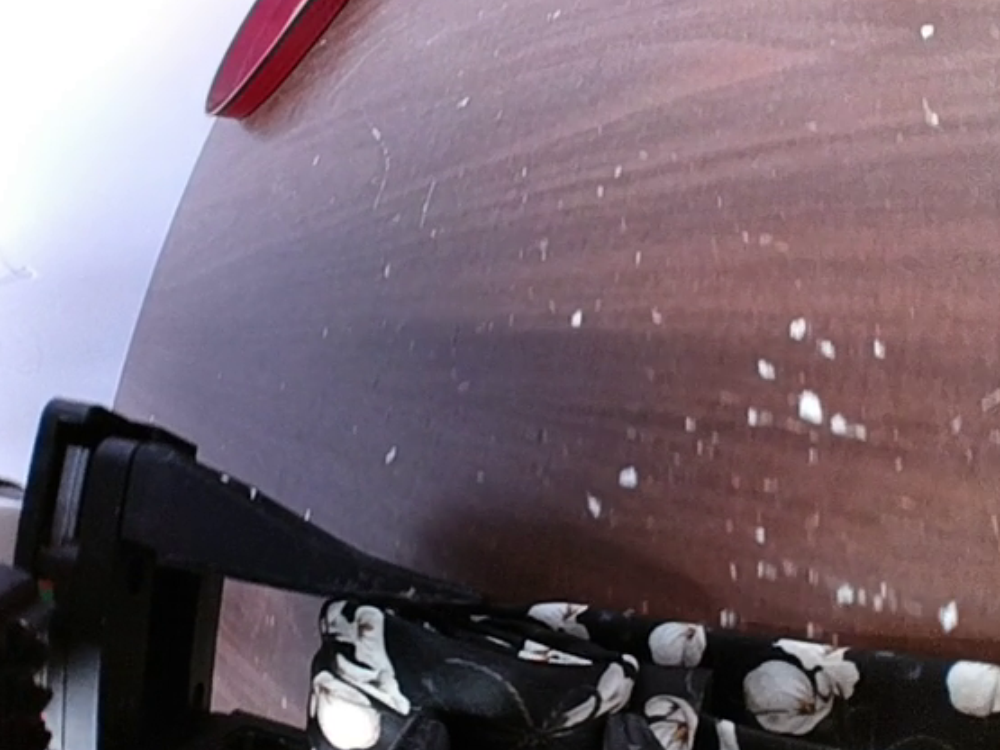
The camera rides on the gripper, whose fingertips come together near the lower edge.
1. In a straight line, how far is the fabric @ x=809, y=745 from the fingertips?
4.7 cm
